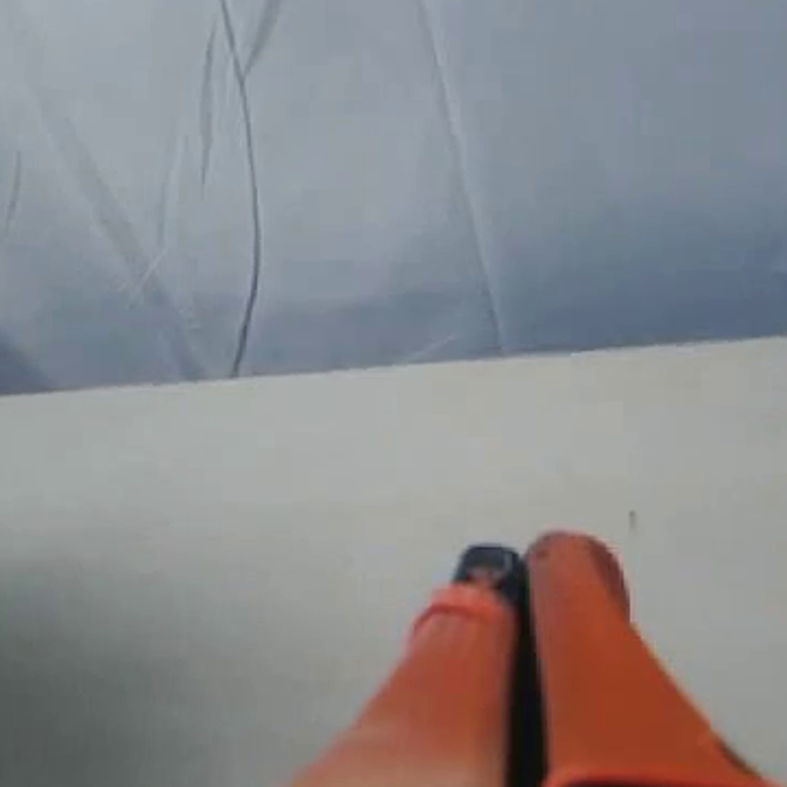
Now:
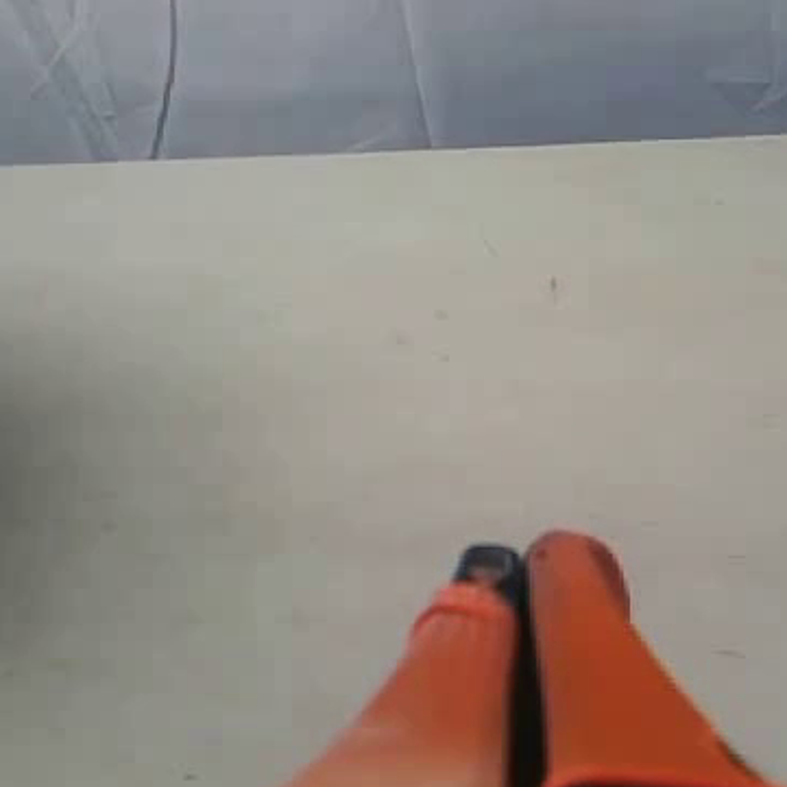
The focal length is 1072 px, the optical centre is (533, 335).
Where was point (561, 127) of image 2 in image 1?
[629, 319]
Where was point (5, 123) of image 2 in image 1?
[98, 336]
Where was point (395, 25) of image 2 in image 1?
[465, 232]
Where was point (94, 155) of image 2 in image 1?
[182, 362]
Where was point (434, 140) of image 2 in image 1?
[504, 342]
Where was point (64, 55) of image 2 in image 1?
[154, 273]
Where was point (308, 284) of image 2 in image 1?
[393, 513]
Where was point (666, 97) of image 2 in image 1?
[731, 287]
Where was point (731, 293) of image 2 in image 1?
out of view
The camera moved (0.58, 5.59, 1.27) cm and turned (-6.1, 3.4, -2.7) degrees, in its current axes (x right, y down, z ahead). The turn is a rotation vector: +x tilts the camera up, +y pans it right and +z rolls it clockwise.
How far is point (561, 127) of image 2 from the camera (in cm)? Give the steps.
Same point in image 1: (629, 319)
Lens distortion: small
With the camera's turn undone = (629, 319) rotated by (6.1, -3.4, 2.7) degrees = (569, 208)
Shift in y = 208 - 127 = 81 px
Pixels from centre = 208 - 335 = -127 px
Depth = (focal length * move down - pixels from centre * move ahead) / shift = (1072 * 5.59 - (-127) * 1.27) / 81 = (5992.48 - (-161.29)) / 81 = 6153.77 / 81 = 76.0 cm
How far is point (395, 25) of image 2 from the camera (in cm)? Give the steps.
Same point in image 1: (465, 232)
Lens distortion: small
With the camera's turn undone = (465, 232) rotated by (6.1, -3.4, 2.7) degrees = (407, 110)
Shift in y = 110 - 25 = 85 px
Pixels from centre = 110 - 335 = -225 px
Depth = (focal length * move down - pixels from centre * move ahead) / shift = (1072 * 5.59 - (-225) * 1.27) / 85 = (5992.48 - (-285.75)) / 85 = 6278.23 / 85 = 73.9 cm
